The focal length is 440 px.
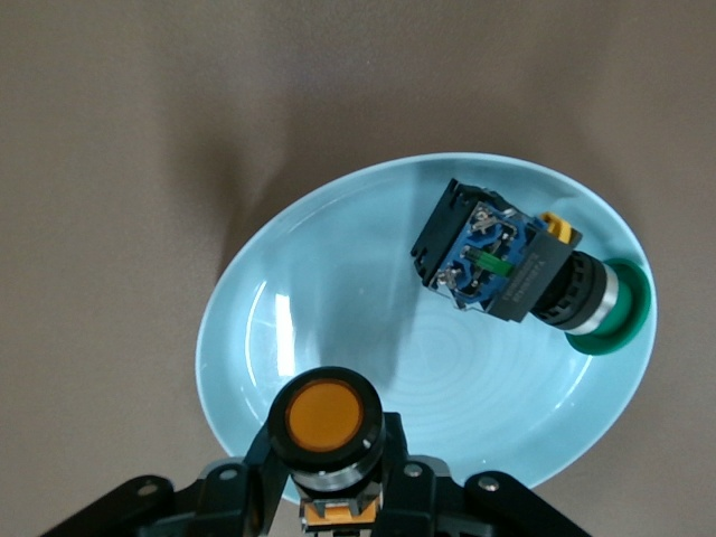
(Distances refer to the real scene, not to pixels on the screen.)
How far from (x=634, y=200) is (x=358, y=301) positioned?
117 millimetres

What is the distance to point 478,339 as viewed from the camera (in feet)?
0.64

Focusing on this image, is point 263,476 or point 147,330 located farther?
point 147,330

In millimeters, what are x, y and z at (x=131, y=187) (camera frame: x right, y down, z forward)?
(-81, -30, 151)

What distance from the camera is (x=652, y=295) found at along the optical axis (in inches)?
6.24

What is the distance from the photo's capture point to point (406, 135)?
15.1 cm

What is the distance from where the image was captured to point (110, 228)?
0.16 metres

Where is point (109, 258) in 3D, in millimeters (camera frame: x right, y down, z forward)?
(-95, -5, 163)

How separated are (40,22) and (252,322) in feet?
0.38

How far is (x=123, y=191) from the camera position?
15.1 cm

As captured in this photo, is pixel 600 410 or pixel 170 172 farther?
pixel 600 410

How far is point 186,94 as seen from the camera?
0.455ft

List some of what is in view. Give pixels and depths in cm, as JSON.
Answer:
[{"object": "green cap", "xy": [526, 275], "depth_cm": 14.3}, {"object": "orange switch", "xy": [323, 416], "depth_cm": 13.0}, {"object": "light-blue plate", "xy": [269, 323], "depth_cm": 17.7}]

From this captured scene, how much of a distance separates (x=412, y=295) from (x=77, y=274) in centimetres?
13.1

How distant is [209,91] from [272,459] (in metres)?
0.12

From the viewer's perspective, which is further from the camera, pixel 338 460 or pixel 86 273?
pixel 86 273

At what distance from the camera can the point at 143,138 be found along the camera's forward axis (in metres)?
0.14

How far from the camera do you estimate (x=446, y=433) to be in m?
0.22
